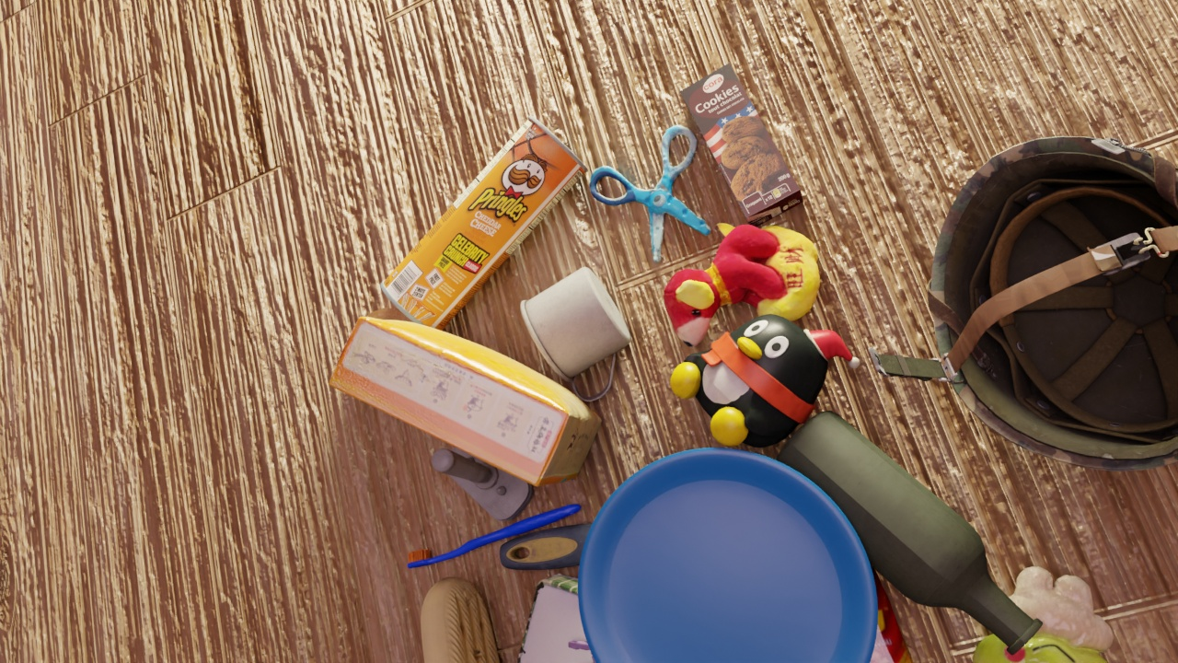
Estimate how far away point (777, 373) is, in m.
0.63
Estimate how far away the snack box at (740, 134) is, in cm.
76.1
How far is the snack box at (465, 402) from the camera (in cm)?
72.6
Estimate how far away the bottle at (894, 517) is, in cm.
62.9
